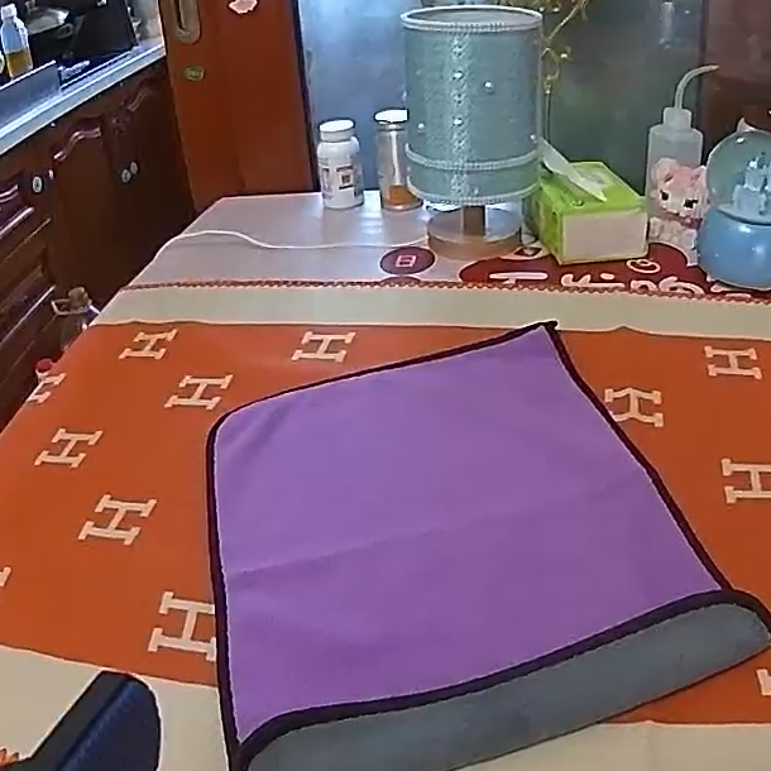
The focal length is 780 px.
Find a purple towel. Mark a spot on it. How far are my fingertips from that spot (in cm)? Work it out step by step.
Where the fingertips would meet: at (474, 663), depth ~ 13.1 cm
Purple towel: at (444, 515), depth ~ 49.4 cm
Forward = object depth - fingertip depth = 49.4 - 13.1 = 36.3 cm
Right of the fingertips ~ -2.0 cm
Down from the fingertips ~ 0.0 cm
Distance = sqrt(forward**2 + right**2 + down**2) = sqrt(36.3**2 + (-2.0)**2 + 0.0**2) = 36.4 cm
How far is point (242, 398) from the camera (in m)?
0.606
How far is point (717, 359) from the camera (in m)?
0.630
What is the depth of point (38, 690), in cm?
39.4
